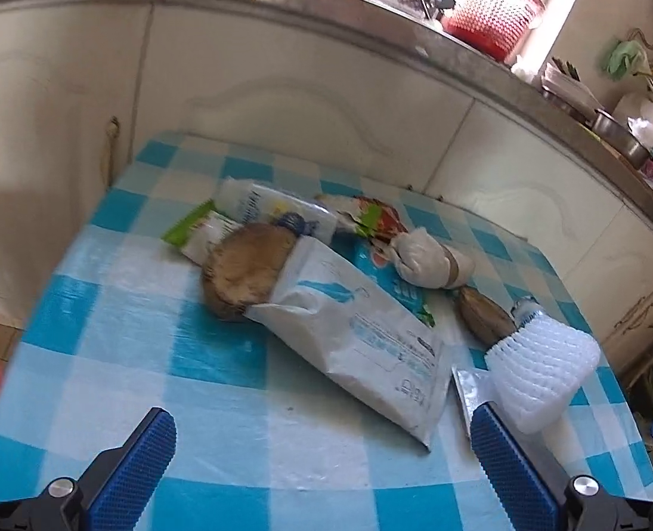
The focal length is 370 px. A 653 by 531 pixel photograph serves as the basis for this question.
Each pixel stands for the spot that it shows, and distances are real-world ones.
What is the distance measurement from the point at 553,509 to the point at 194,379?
6.89 inches

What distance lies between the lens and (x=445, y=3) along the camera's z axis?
0.61 metres

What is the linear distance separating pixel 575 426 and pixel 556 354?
12.2 centimetres

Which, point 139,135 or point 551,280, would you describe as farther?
point 551,280

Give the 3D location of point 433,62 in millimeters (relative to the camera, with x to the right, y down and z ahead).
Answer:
(123, -238, 364)

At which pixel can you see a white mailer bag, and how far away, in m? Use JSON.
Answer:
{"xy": [358, 329], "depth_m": 0.229}

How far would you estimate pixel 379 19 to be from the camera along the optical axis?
0.33 metres

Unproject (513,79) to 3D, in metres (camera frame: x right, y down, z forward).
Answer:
(0.229, -0.237, 0.368)

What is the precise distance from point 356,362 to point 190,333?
0.10 m

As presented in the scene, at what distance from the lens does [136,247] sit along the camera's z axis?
0.24 m

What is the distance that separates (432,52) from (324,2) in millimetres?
131

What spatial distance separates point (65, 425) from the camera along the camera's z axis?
13.1cm

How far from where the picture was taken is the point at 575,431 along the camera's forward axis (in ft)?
0.82

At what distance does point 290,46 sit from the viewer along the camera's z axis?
0.36m

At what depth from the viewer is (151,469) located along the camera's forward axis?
3.34 inches

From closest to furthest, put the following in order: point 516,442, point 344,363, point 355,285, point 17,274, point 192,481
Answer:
point 516,442
point 192,481
point 344,363
point 355,285
point 17,274

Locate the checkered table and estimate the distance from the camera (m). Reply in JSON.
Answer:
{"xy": [304, 513], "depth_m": 0.144}

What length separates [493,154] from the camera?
1.528 feet

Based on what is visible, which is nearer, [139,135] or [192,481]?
[192,481]
